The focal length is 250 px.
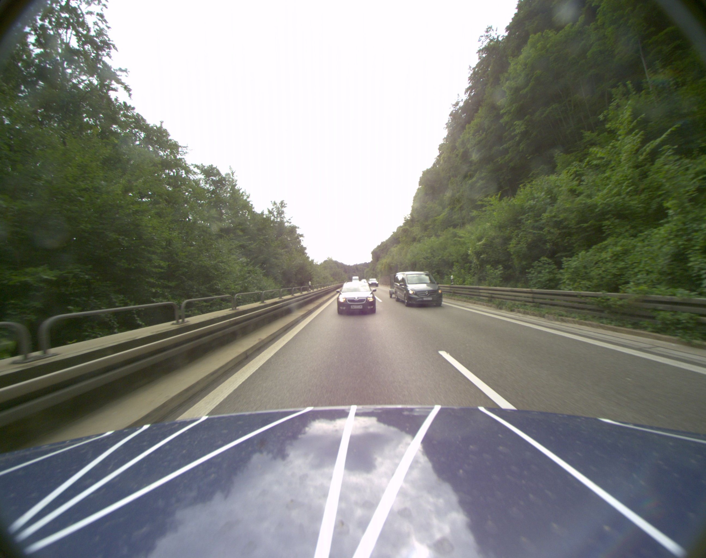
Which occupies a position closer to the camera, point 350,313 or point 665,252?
point 665,252

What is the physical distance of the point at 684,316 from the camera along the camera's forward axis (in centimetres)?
497

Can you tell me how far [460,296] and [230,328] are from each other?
13.9m

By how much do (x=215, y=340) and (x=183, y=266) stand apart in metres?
10.2

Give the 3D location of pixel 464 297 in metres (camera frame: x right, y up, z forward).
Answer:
(6.66, -0.98, 14.95)

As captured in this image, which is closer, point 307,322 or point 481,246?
point 307,322

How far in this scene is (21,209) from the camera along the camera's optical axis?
6.41 metres

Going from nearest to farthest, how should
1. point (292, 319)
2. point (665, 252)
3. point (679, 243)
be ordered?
point (679, 243) < point (665, 252) < point (292, 319)

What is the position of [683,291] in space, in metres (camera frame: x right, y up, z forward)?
(7.49, -0.22, 5.64)

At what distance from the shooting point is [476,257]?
623 inches

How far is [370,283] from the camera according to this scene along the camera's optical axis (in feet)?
168

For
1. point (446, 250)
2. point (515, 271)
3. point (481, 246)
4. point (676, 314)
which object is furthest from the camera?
point (446, 250)

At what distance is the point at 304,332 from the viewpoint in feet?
26.7

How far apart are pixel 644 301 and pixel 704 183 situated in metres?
6.99

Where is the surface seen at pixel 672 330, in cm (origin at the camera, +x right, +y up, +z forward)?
(642, -98, 500)

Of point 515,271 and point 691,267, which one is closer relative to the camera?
point 691,267

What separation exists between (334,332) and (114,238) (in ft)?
25.1

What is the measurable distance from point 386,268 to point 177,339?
51.7 metres

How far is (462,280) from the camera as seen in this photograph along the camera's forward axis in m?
18.5

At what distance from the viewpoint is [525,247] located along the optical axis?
1131 centimetres

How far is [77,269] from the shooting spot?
795 centimetres

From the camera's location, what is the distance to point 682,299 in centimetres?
543

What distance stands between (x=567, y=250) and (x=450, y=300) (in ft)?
22.4
